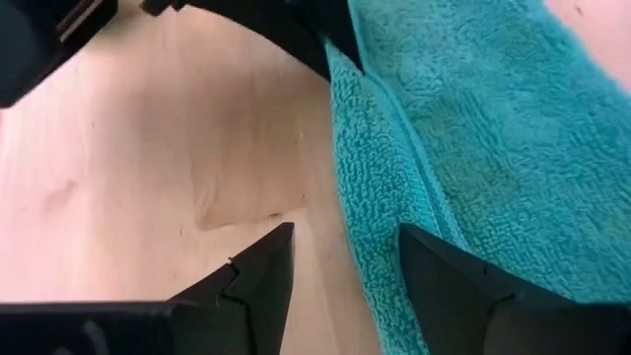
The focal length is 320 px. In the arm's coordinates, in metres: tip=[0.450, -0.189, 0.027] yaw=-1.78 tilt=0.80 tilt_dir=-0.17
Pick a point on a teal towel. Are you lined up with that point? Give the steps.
Teal towel: at (483, 116)
Going straight down, the gripper lands at: (347, 238)
Gap right in the image: about 0.055 m
Gap up in the image: about 0.048 m
Image right, in the arm's axes = (cos(yaw), sin(yaw)) = (cos(-1.78), sin(-1.78)) = (-0.208, -0.978)
Image up, in the arm's axes = (-sin(yaw), cos(yaw)) = (0.978, -0.208)
Move = gap right * image right + gap up * image up = 0.055 * (-0.208, -0.978) + 0.048 * (0.978, -0.208) = (0.036, -0.064) m
Goal = tip + move = (0.450, -0.189) + (0.036, -0.064) = (0.486, -0.253) m
Distance to move = sqrt(0.036^2 + (-0.064)^2) = 0.073 m
Lined up (within 0.02 m)? 0.073 >= 0.02, so no
